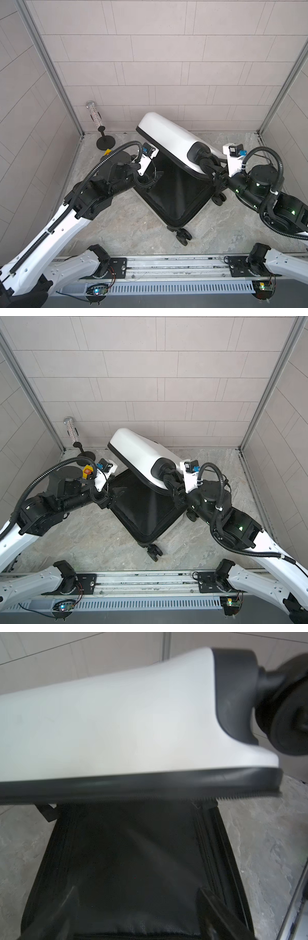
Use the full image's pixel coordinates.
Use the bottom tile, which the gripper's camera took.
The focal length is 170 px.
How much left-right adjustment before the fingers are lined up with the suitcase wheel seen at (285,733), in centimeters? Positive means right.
+12
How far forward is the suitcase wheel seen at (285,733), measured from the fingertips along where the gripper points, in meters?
0.08
